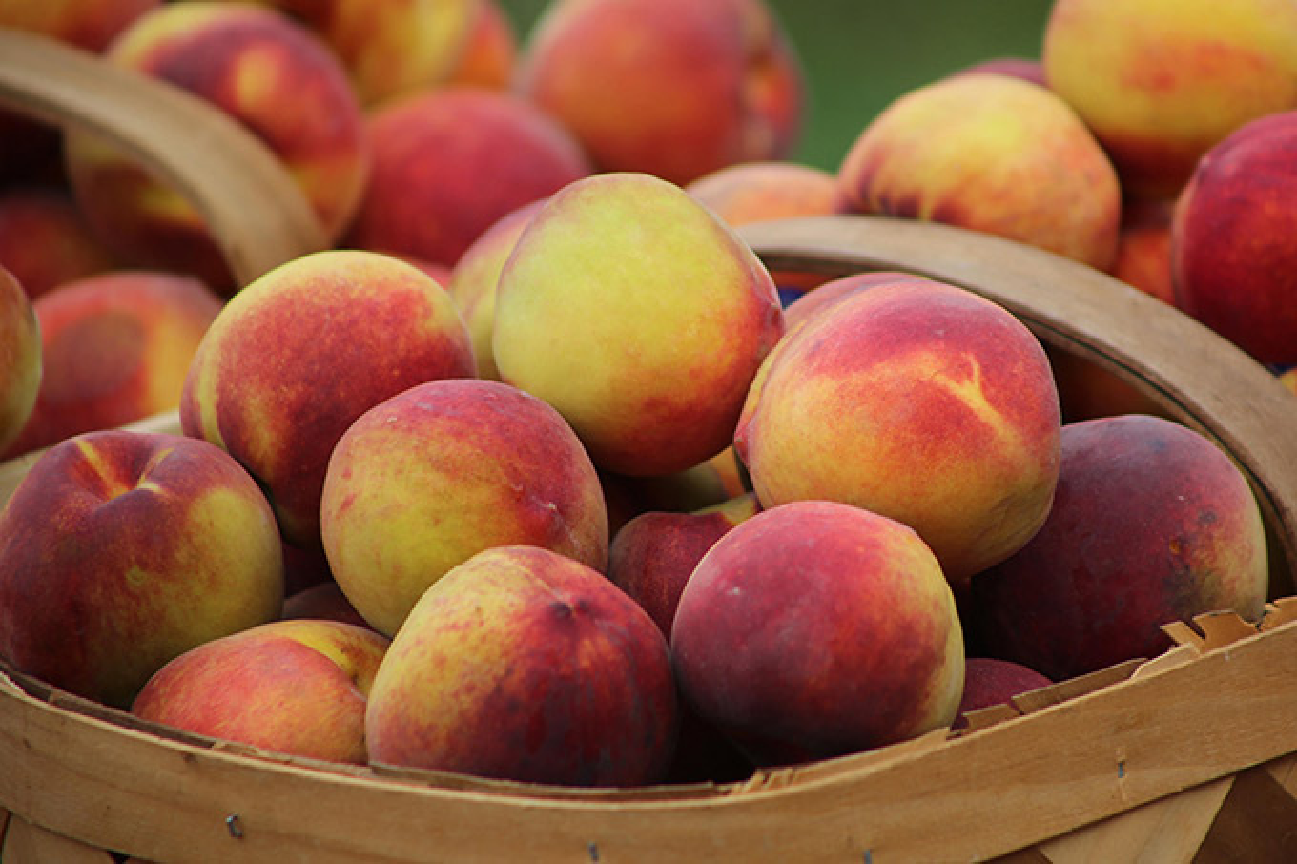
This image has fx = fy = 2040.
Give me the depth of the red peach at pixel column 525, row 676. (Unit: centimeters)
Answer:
43.8 cm
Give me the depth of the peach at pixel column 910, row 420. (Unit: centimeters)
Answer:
48.3 cm
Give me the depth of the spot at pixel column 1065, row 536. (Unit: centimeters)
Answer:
52.0 cm
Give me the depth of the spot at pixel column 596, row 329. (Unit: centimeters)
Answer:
53.5 cm
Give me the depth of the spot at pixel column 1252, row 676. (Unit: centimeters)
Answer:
46.5 cm
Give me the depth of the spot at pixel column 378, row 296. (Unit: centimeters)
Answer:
55.7 cm
